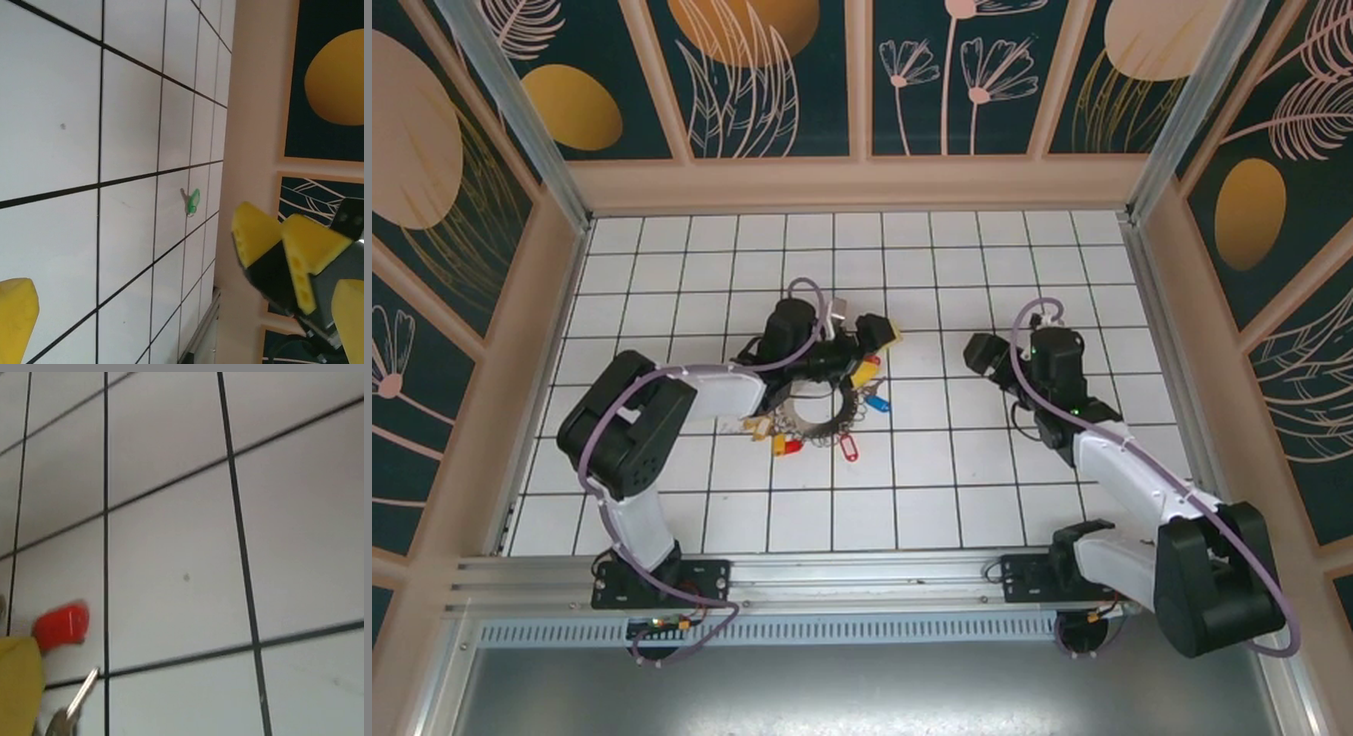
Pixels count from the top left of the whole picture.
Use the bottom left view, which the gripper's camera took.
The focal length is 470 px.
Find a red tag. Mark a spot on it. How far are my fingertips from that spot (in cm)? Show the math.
Where the fingertips would meet: pixel (241, 658), depth ≈ 9.3 cm
Red tag: pixel (63, 625), depth ≈ 28.2 cm
Forward = object depth - fingertip depth = 28.2 - 9.3 = 18.9 cm
Right of the fingertips ≈ -10.3 cm
Down from the fingertips ≈ 5.1 cm
Straight-line distance = √(forward² + right² + down²) = √(18.9² + (-10.3)² + 5.1²) = 22.1 cm
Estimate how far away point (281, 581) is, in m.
0.218
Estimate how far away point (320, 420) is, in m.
0.233
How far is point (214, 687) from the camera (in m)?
0.221
